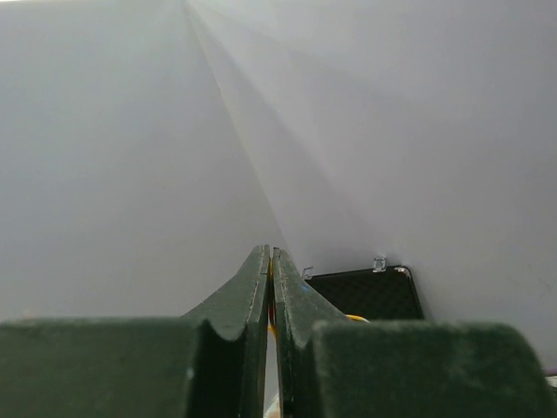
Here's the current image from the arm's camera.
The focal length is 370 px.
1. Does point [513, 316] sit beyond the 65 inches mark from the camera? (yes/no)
No
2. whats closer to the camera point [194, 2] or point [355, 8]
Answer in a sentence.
It looks like point [355, 8] is nearer.
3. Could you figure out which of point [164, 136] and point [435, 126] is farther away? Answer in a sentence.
It's point [164, 136].
